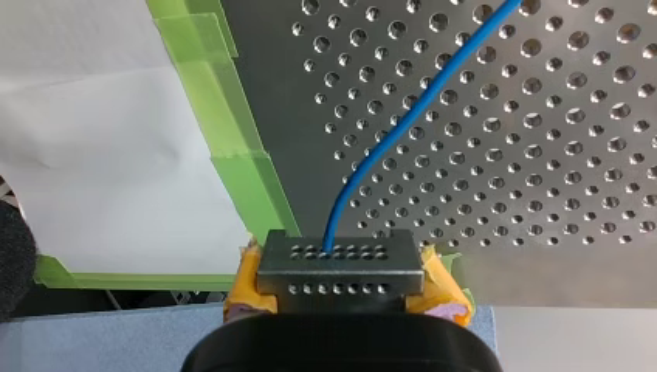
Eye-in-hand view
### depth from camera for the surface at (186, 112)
30.4 centimeters

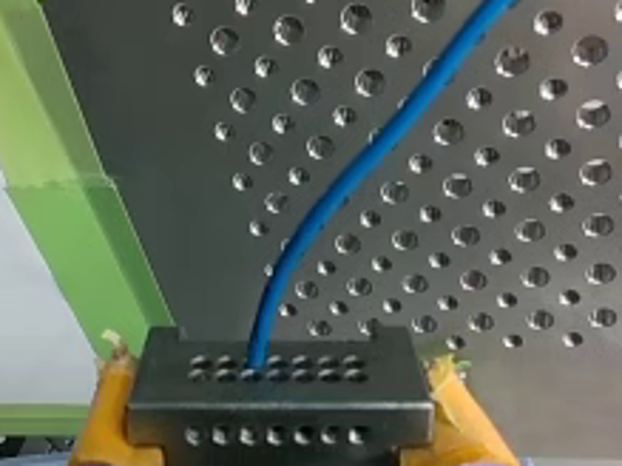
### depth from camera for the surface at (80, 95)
28.3 centimeters

